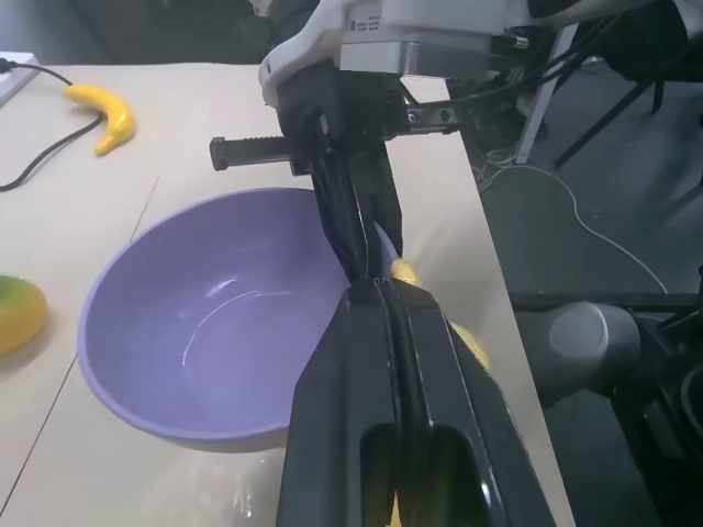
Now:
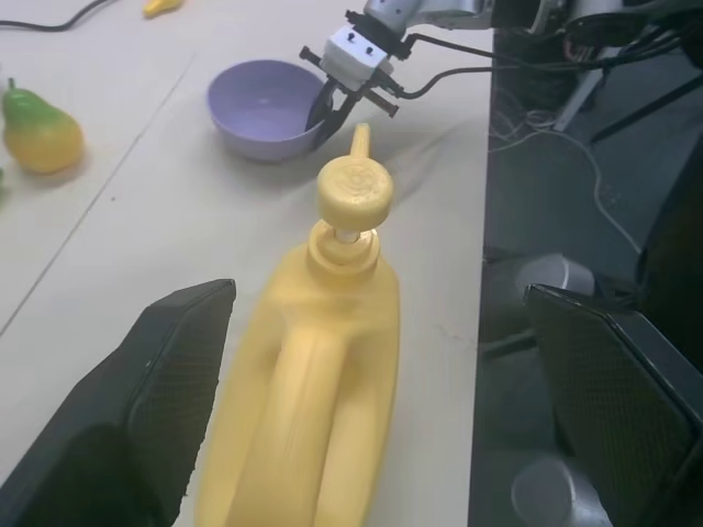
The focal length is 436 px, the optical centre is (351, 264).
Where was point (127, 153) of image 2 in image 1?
hidden
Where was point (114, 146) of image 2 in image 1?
[83, 302]
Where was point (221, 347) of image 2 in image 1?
on the gripper
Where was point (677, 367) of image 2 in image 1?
on the gripper
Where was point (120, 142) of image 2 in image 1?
[88, 295]
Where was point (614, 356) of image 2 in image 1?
on the gripper
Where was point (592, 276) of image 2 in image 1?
[631, 317]
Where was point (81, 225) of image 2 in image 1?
[56, 406]
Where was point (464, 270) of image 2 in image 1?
[501, 354]
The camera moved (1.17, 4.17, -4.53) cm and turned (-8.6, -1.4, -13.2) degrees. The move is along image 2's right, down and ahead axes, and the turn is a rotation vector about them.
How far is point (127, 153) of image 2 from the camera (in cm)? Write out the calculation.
In image 1: hidden, so can't triangulate
Depth by eye ≈ 44.6 cm
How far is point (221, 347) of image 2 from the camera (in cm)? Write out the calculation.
In image 1: it moves with the camera, so can't triangulate
Depth by eye ≈ 9.3 cm
